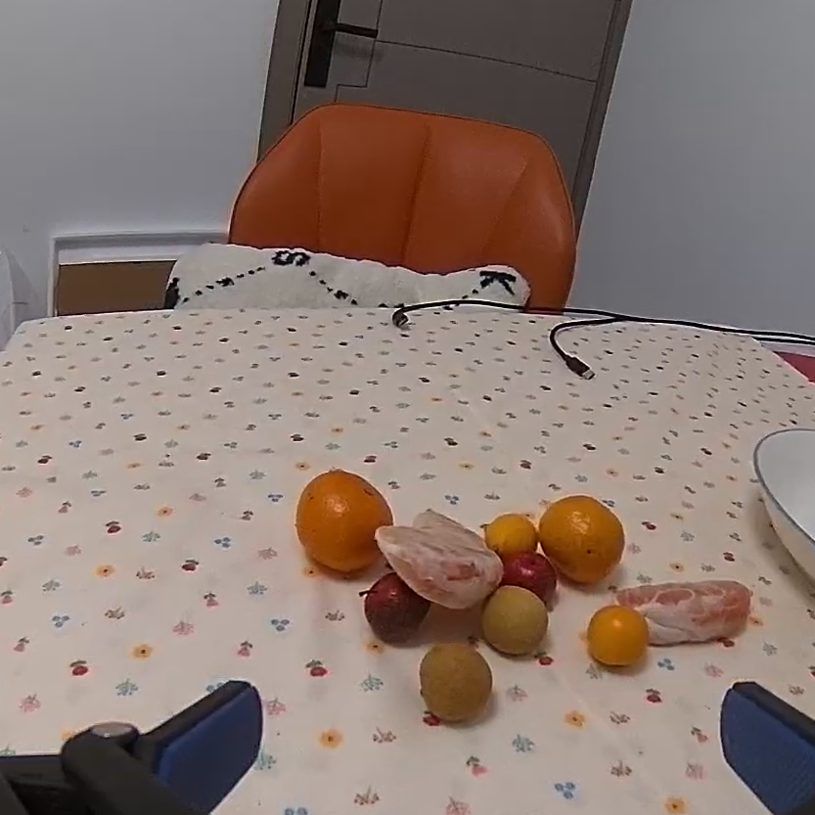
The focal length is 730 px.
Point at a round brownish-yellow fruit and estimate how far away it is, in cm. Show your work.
Location: (454, 673)
Edge pixels: (455, 643), (455, 722)
Size in the image = 722 - 643 = 79 px
Physical size ~ 2.7 cm
Depth = focal length * physical size / size in the image = 730 * 2.7 / 79 = 24.9 cm
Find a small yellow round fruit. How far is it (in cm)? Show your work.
Location: (617, 633)
Edge pixels: (587, 635), (648, 635)
Size in the image = 648 - 587 = 61 px
Physical size ~ 2.4 cm
Depth = focal length * physical size / size in the image = 730 * 2.4 / 61 = 28.7 cm
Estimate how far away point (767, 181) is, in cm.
126.1
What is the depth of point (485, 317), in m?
0.63
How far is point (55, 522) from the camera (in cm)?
28.7
